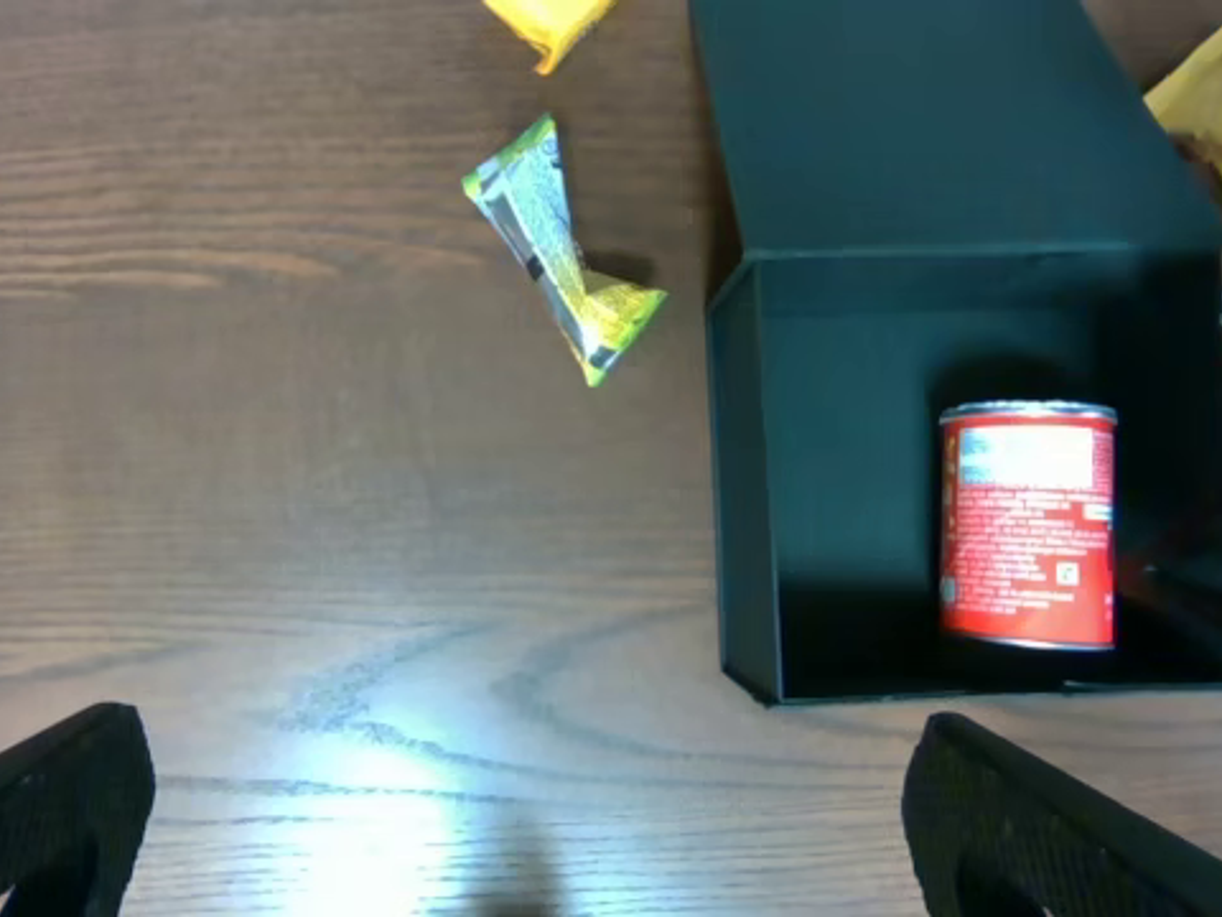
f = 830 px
Input: If the image were mistakenly rotated a full 360 degrees, which side of centre would the box @ <983, 238> land on, right or left?
Output: Right.
Input: If you covered the half of the photo that doesn't show the yellow packet @ <1220, 105>, which half would stay visible, left or right?
Output: Right.
